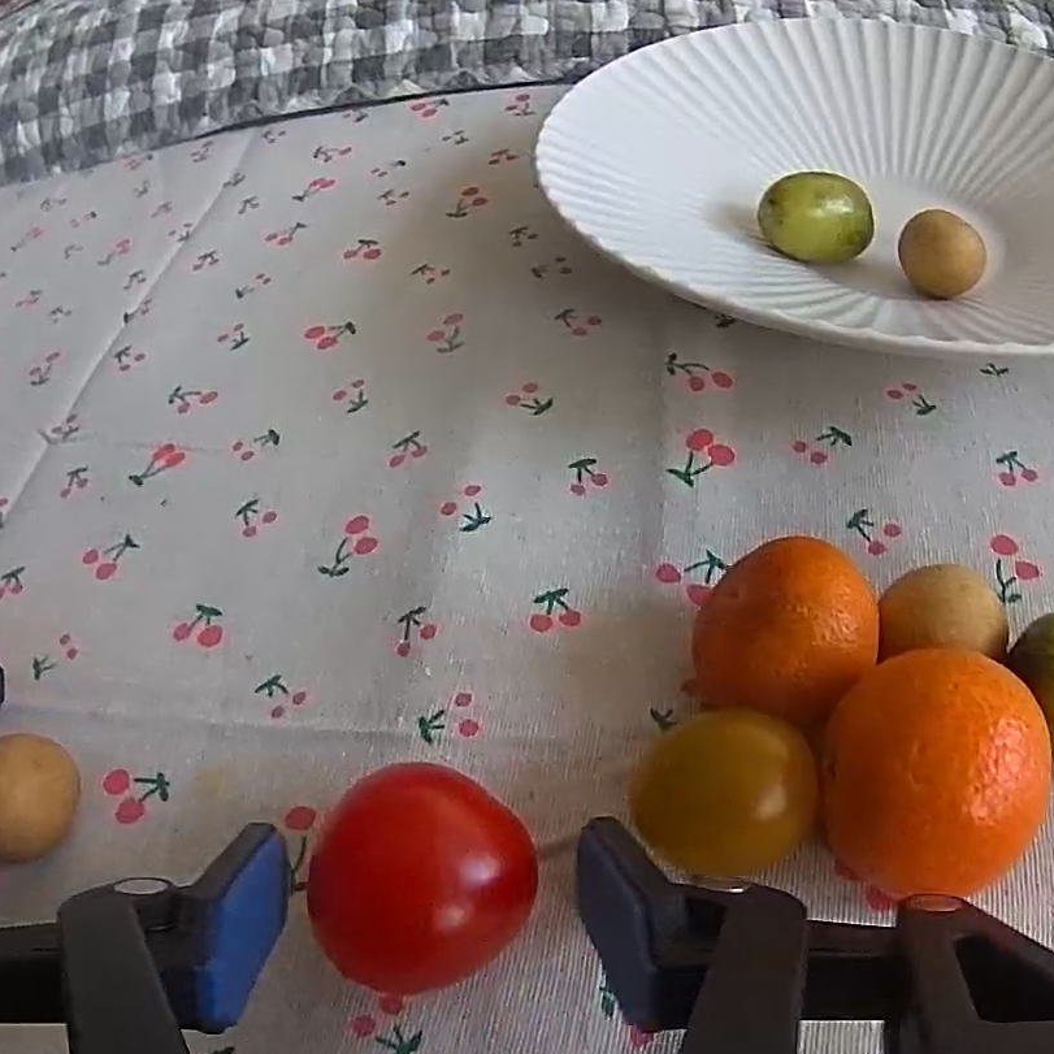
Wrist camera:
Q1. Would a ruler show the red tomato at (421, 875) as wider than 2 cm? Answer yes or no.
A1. yes

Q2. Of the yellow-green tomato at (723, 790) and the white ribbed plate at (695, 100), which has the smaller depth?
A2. the yellow-green tomato

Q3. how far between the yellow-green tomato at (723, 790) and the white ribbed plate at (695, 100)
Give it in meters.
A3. 0.244 m

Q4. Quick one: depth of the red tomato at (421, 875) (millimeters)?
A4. 123 mm

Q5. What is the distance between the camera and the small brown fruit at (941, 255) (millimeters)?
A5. 222 mm

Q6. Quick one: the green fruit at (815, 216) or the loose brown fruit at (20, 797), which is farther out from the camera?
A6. the green fruit

